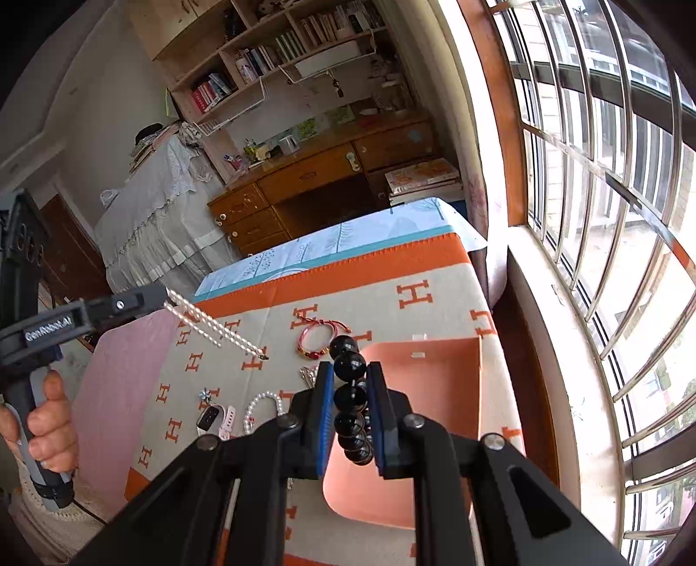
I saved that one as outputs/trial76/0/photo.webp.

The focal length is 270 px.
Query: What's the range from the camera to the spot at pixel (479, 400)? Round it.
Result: About 19 cm
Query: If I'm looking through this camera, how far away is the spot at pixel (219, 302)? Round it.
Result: About 57 cm
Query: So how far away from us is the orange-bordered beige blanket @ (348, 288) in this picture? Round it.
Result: About 42 cm
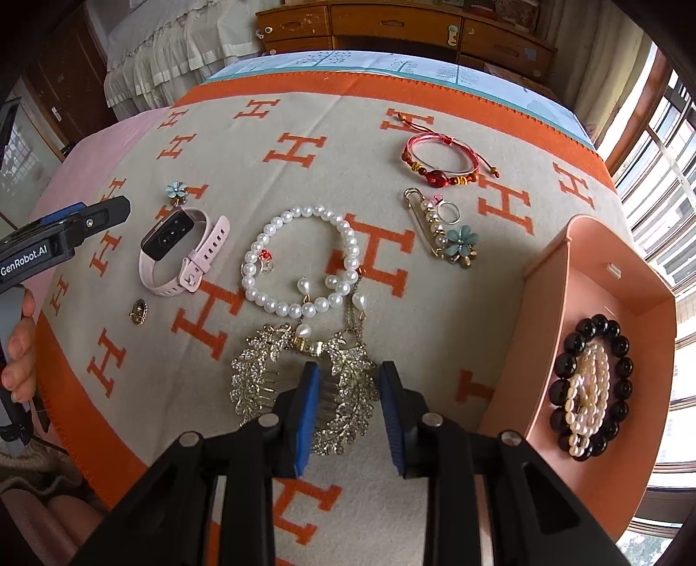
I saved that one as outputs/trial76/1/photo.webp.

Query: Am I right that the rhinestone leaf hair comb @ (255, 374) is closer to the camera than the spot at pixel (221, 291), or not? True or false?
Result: True
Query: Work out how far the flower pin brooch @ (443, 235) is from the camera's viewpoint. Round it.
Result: About 15 cm
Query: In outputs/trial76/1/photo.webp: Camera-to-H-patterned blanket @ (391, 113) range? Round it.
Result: About 21 cm
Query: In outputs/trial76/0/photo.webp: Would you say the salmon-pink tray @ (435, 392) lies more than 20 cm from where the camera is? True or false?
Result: True
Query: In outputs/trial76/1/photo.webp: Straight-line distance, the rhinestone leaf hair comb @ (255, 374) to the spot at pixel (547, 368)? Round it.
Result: About 14 cm
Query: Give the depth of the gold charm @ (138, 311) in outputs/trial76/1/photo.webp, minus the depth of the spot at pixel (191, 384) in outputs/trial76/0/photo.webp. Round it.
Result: -27 cm
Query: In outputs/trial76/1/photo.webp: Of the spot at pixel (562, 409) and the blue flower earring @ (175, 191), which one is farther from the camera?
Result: The blue flower earring @ (175, 191)
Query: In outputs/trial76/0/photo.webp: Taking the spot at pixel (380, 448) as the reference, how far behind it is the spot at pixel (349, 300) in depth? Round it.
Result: About 33 cm
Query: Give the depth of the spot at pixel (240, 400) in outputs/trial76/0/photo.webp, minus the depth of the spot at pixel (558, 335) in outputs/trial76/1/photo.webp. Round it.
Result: 27 cm
